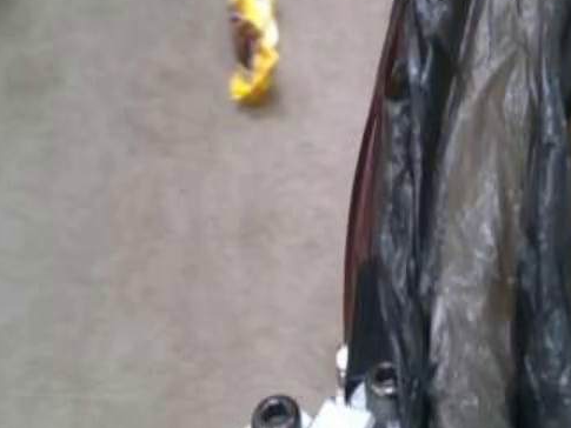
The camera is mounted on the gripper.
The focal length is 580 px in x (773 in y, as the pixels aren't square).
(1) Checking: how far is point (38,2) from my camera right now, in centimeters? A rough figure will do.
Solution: ~80 centimeters.
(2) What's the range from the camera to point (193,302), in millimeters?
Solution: ~528 millimeters.
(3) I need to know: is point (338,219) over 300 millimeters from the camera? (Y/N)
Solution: Y.
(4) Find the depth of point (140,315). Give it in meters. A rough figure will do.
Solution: ~0.52 meters.
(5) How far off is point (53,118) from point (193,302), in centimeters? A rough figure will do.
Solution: ~26 centimeters.
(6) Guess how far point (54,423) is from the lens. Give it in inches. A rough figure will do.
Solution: ~18 inches.
